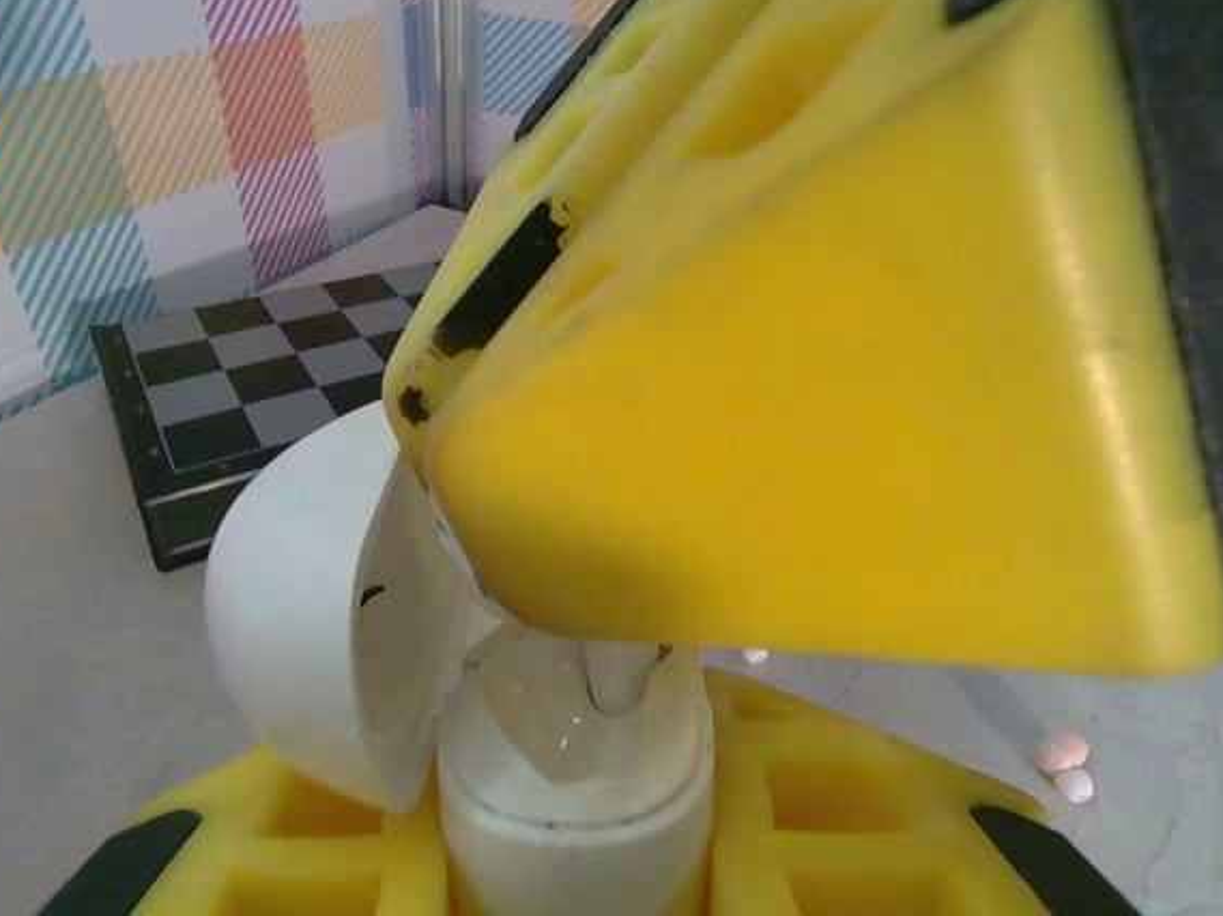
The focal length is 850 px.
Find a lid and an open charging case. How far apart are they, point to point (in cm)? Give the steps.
Lid: pixel (319, 618), depth ≈ 5.4 cm
Open charging case: pixel (557, 781), depth ≈ 5.6 cm
Offset in the image plane ≈ 1.9 cm
Depth offset = 5.6 − 5.4 = 0.2 cm
Total distance = √(offset in the image plane² + depth offset²) = √(1.9² + 0.2²) = 1.9 cm
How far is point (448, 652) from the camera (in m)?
0.07
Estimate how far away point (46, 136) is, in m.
0.48
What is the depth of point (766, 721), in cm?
7.3
